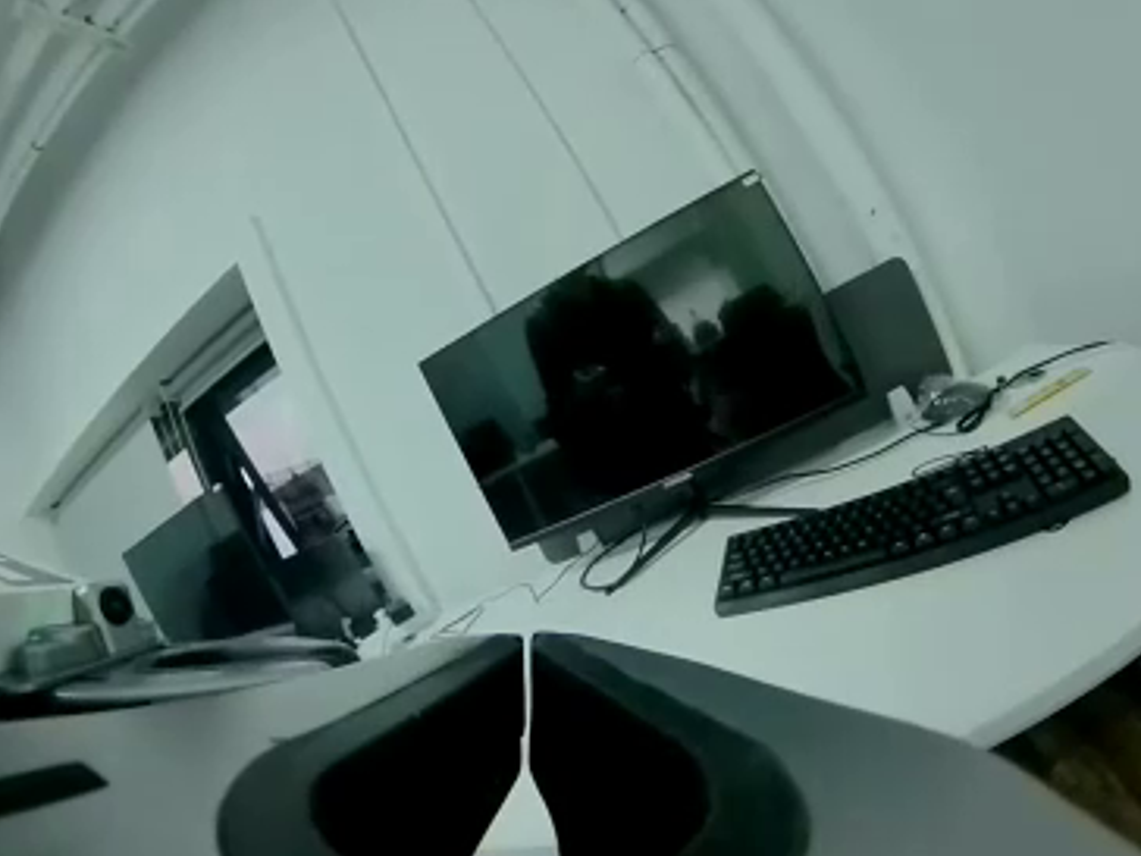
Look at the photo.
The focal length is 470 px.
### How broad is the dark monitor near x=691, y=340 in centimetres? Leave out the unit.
36.2

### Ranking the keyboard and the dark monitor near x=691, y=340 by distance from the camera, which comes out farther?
dark monitor

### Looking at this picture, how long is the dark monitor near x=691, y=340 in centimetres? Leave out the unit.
61.5

